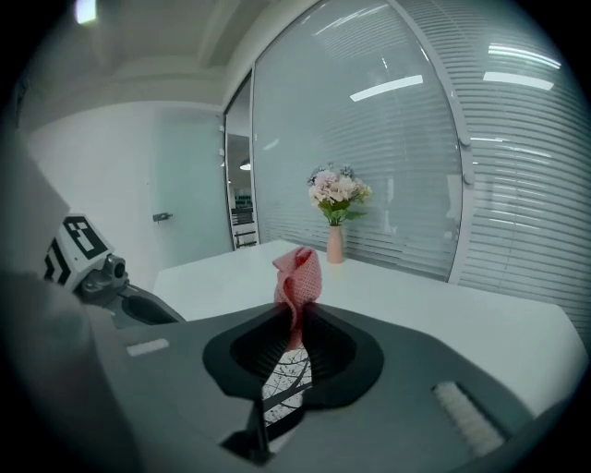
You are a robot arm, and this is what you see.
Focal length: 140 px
Q1. Is the gap between the camera and the spot at [186, 218] smaller than 100 inches?
(1) Yes
(2) No
A1. 1

Q2. Range to the spot at [367, 182]?
(1) 38 inches
(2) 58 inches
(3) 16 inches
(4) 24 inches
A2. 3

Q3. From the camera, how far is the spot at [227, 149]?
(1) 38 inches
(2) 61 inches
A3. 2

Q4. Not the pixel distance, the real one: how far is the spot at [251, 154] from the spot at [227, 149]?
(1) 40 inches
(2) 22 inches
A4. 1

Q5. The spot at [247, 303] or the spot at [251, 154]: which one is farther away from the camera?
(1) the spot at [251, 154]
(2) the spot at [247, 303]
A5. 1

